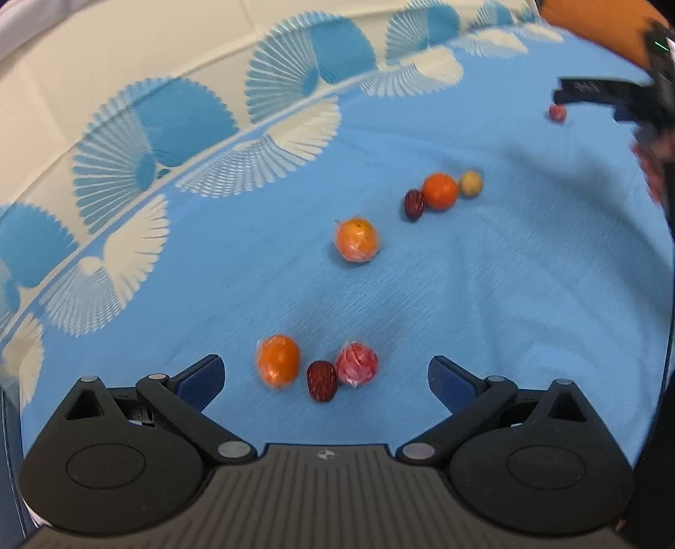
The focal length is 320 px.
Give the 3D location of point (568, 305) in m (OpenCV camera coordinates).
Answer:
(0.200, 0.019, 0.205)

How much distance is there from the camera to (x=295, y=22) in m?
0.373

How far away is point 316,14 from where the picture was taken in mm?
378

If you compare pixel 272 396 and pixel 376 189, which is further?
pixel 376 189

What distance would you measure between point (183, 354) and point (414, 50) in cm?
67.5

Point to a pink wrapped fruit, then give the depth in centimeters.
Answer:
(355,364), 21.2 centimeters

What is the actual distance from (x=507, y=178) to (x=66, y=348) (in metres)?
0.600

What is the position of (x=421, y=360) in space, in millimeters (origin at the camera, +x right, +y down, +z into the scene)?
(69, 58, 222)

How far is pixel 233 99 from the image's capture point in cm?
40.2

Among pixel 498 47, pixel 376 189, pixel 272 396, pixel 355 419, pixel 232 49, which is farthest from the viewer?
pixel 498 47

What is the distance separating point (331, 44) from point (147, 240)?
1.419ft

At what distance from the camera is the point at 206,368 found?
0.119 m

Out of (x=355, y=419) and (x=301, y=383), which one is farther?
(x=301, y=383)

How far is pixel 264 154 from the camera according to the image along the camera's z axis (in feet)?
1.336

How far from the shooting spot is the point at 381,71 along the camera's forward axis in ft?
1.559

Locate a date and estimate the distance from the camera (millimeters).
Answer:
(322,381), 219 millimeters

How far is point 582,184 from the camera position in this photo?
0.266 metres

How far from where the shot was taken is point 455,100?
0.392 metres
